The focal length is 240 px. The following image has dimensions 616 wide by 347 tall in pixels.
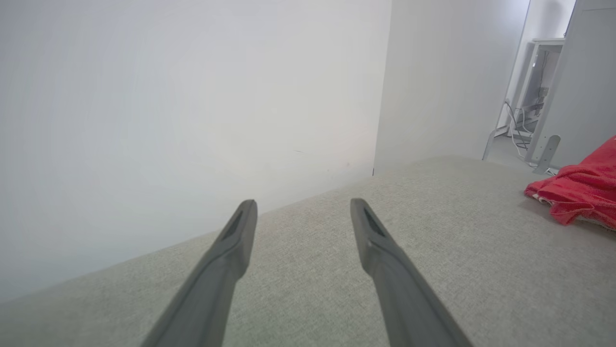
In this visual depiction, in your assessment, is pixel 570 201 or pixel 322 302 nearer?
pixel 322 302

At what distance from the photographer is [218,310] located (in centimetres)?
6.2

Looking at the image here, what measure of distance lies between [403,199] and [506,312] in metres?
0.164

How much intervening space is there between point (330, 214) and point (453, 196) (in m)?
0.173

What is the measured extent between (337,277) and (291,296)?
1.65 inches

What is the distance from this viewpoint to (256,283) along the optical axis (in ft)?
0.656

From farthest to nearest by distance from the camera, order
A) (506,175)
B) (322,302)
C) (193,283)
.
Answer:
(506,175) → (322,302) → (193,283)

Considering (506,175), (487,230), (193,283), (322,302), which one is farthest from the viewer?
(506,175)

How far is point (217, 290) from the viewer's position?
65mm

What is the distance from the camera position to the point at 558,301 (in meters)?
0.174

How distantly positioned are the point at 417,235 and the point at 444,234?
0.029m

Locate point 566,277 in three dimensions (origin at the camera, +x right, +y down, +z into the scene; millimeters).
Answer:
(228, 99, 193)

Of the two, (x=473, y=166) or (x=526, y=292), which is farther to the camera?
(x=473, y=166)

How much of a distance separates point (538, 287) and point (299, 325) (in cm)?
20.0

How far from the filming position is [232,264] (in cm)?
7.6

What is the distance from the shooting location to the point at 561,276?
7.64 inches

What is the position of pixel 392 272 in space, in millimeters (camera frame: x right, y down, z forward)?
(26, 32, 71)

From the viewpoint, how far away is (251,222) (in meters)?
0.092

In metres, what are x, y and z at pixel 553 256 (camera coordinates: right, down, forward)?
(0.238, 0.088, 0.215)

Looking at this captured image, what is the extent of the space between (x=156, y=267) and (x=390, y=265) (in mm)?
243

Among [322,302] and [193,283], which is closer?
[193,283]

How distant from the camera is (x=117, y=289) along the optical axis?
202 millimetres

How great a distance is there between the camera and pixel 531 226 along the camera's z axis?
0.836ft
